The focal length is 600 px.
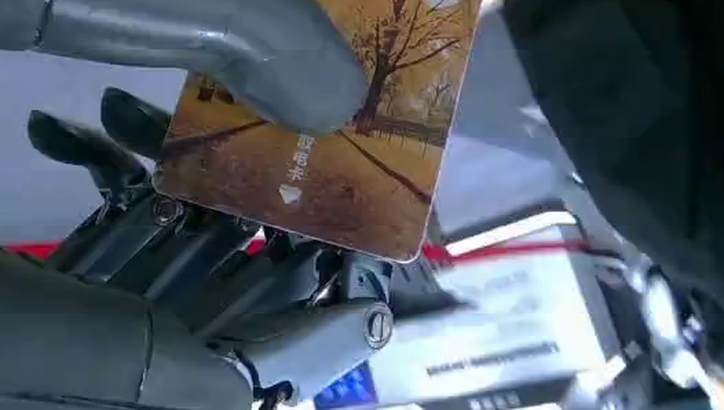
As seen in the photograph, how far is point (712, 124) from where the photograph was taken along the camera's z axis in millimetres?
499

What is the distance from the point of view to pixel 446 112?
125 millimetres

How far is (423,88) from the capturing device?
124 mm

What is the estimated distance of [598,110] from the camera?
1.758ft

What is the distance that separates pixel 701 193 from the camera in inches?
19.57

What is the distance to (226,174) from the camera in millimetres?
117

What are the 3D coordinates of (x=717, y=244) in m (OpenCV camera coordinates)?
(0.290, 0.032, 0.494)

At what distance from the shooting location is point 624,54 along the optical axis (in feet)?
1.686

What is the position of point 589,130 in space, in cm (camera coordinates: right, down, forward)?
(20.6, -6.8, 54.4)

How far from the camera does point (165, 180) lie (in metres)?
0.117

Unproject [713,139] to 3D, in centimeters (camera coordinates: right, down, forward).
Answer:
(29.1, -5.5, 49.8)

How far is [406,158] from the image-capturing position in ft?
0.402
